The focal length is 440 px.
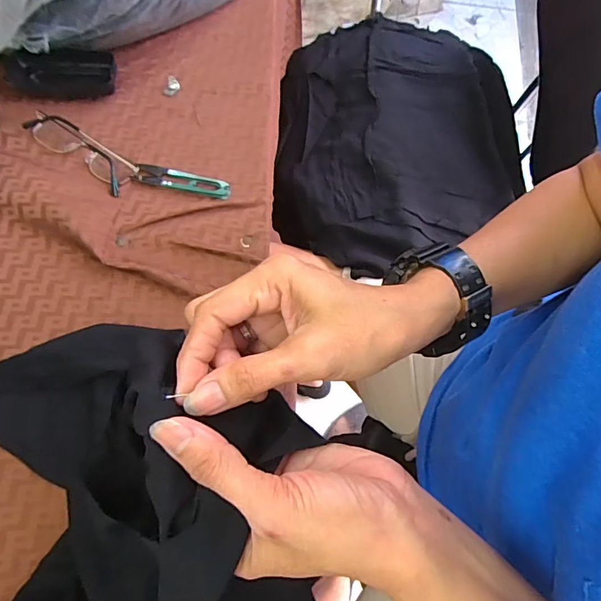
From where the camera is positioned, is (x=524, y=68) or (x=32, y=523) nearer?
(x=32, y=523)

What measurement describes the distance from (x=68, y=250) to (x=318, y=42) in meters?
0.500

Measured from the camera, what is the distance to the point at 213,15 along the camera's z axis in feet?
1.808

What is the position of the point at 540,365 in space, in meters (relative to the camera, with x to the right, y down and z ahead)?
(0.147, 0.040, 0.266)

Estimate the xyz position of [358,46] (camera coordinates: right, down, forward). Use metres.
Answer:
(0.088, -0.381, 0.652)

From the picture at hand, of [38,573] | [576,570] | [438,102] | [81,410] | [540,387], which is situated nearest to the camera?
[576,570]

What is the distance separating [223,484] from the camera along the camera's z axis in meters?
0.194

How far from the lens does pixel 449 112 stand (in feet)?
1.992

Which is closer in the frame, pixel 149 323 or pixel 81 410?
pixel 81 410

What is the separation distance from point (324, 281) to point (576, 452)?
0.581 feet

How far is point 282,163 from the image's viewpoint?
63.3 centimetres

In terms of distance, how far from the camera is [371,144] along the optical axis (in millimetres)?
578

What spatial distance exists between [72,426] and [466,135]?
570 mm

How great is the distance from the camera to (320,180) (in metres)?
0.585

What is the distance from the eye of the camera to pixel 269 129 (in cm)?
49.9

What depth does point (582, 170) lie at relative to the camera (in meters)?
0.317

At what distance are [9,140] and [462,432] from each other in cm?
53.7

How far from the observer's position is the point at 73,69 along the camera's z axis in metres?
0.509

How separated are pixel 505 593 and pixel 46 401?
0.354 meters

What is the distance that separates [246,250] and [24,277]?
0.206 meters

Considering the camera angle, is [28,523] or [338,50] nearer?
[28,523]

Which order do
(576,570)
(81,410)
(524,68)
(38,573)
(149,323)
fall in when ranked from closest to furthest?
(576,570)
(38,573)
(81,410)
(149,323)
(524,68)

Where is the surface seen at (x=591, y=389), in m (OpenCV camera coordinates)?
(0.157, 0.048, 0.232)
